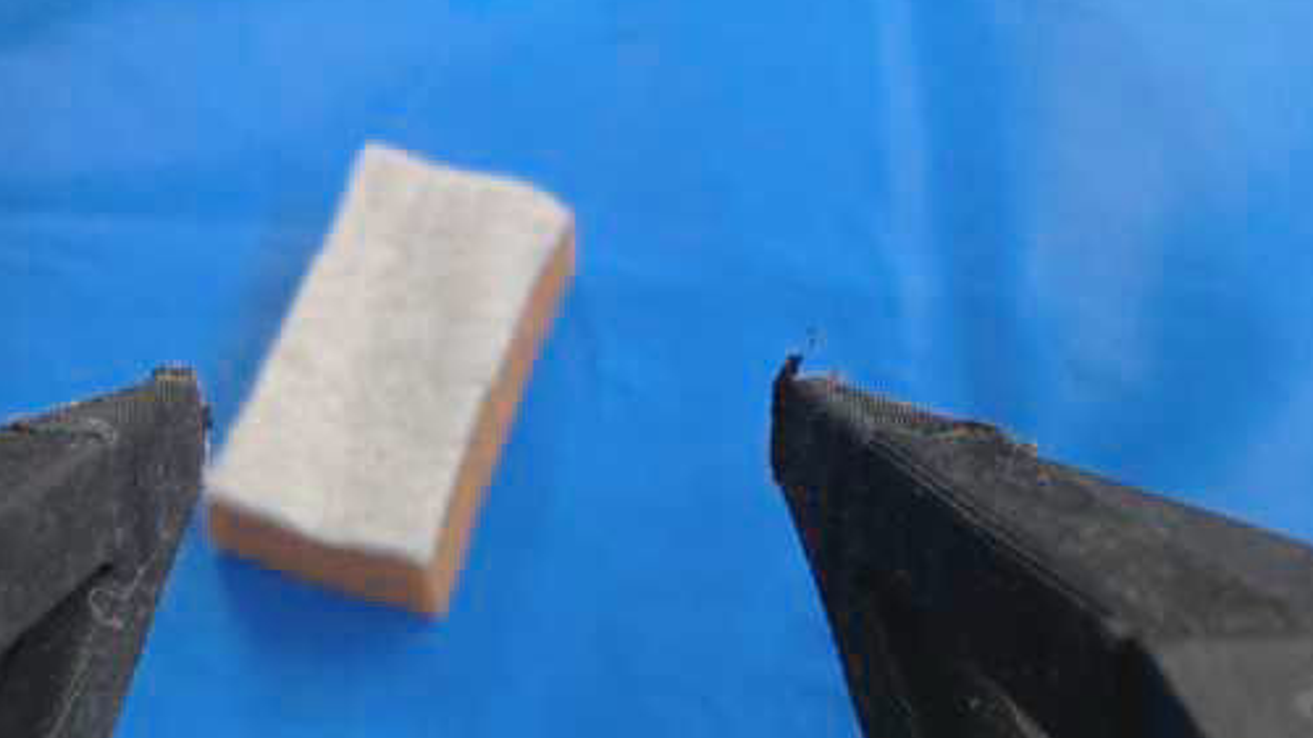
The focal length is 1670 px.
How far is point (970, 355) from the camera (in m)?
0.41
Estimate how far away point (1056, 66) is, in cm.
45.9
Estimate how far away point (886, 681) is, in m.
0.14
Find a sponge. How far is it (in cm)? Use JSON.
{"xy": [353, 466], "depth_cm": 36.9}
